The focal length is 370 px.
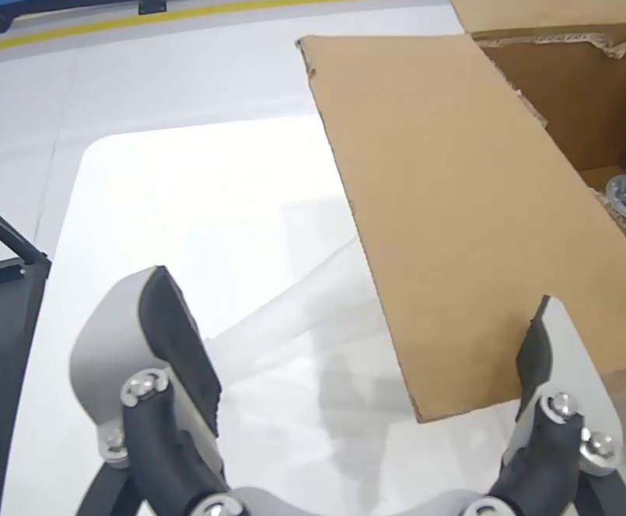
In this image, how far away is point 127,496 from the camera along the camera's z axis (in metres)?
0.083

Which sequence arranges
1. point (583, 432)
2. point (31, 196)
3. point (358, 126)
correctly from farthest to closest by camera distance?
point (31, 196) > point (358, 126) > point (583, 432)

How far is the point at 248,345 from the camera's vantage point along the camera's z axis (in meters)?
0.304

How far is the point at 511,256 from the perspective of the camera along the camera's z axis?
14.5 centimetres

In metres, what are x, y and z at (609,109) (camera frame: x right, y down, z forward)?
(0.271, -0.138, 0.314)

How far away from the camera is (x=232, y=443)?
10.35 inches

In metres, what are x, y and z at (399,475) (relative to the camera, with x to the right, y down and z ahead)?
(0.059, 0.150, 0.241)

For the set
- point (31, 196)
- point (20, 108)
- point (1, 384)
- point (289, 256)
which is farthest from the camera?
point (20, 108)

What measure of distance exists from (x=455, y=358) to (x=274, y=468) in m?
0.184

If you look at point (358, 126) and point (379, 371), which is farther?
point (379, 371)

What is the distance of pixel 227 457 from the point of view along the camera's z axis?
25.7 centimetres

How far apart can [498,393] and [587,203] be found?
10.2 centimetres

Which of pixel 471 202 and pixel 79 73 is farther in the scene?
pixel 79 73

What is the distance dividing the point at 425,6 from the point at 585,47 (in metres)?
1.987

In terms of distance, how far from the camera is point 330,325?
1.015 feet

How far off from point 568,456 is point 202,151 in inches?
17.41

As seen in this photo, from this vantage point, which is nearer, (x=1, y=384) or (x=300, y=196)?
(x=300, y=196)

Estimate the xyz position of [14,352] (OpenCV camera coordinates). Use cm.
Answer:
(-42.3, 13.3, 53.8)

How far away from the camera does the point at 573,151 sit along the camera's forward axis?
352 millimetres

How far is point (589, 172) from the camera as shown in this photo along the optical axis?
37.9cm

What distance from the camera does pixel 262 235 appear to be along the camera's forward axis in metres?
0.368

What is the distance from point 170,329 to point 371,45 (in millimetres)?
209

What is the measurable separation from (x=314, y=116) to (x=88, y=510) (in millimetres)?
448
